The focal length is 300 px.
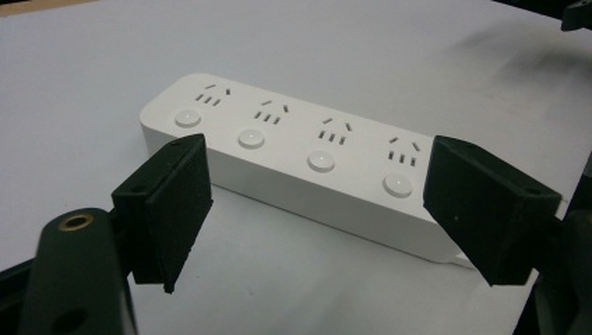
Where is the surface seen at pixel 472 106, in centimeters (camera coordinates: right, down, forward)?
(16.2, -5.6, 27.7)

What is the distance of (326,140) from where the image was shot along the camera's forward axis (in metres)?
0.18

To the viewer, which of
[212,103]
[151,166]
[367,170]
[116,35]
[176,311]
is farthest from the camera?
[116,35]

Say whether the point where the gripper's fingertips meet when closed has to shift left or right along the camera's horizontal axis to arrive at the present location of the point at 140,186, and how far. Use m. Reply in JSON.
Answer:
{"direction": "left", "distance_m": 0.047}

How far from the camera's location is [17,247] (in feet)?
0.50

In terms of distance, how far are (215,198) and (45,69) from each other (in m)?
0.22

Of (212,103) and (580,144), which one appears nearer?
(212,103)

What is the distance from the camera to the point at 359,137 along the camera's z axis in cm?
18.4

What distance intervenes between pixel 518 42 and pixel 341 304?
1.449 feet

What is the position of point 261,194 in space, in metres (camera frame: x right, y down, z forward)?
(-0.020, 0.016, 0.177)

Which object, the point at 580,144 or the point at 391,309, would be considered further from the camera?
the point at 580,144

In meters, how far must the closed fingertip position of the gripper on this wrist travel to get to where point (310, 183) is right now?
0.05

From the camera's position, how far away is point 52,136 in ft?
0.69

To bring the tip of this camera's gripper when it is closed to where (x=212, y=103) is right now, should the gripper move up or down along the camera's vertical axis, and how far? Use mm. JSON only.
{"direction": "up", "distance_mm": 43}

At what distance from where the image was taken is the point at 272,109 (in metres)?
0.20

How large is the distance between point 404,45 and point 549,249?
1.135 feet

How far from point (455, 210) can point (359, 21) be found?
1.263ft

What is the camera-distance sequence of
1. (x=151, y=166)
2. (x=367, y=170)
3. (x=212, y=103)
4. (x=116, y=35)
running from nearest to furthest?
(x=151, y=166)
(x=367, y=170)
(x=212, y=103)
(x=116, y=35)

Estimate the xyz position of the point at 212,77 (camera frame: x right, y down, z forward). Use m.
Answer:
(-0.060, -0.065, 0.218)

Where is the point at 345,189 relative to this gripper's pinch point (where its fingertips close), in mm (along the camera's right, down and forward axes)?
(15, 9, 44)

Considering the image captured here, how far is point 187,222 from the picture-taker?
86 mm

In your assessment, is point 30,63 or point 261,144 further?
point 30,63

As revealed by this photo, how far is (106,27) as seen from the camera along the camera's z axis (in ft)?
1.10

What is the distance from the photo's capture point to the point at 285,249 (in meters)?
0.16

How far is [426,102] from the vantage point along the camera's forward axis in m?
0.28

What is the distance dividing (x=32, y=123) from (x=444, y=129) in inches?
12.37
